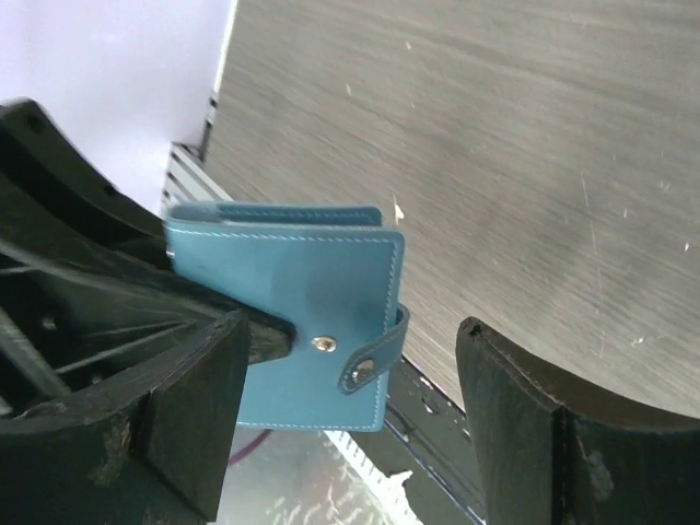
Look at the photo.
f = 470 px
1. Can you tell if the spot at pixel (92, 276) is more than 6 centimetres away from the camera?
Yes.
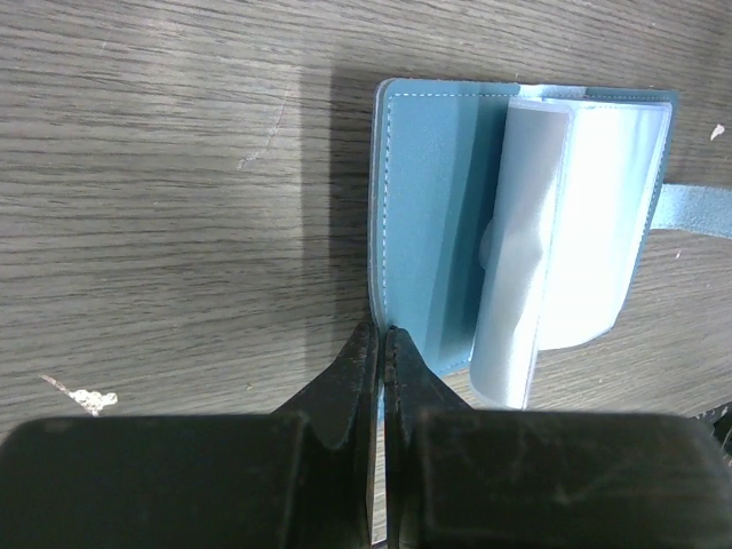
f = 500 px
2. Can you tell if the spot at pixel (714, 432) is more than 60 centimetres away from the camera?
No.
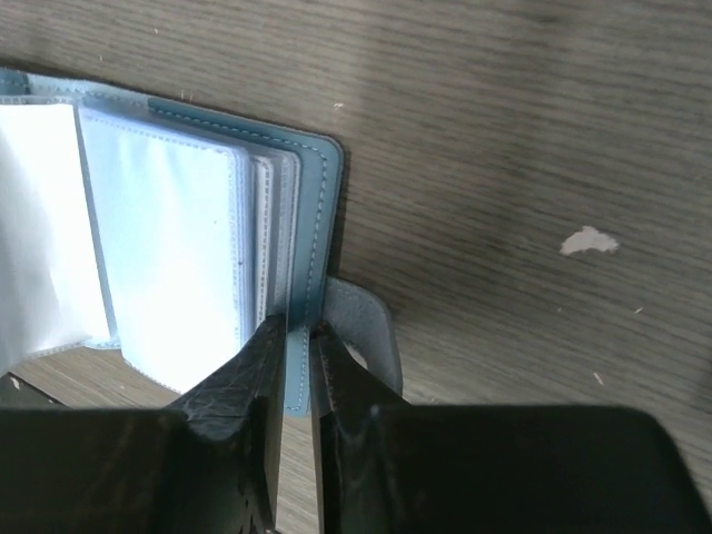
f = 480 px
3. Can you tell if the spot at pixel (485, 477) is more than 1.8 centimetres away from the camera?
Yes.
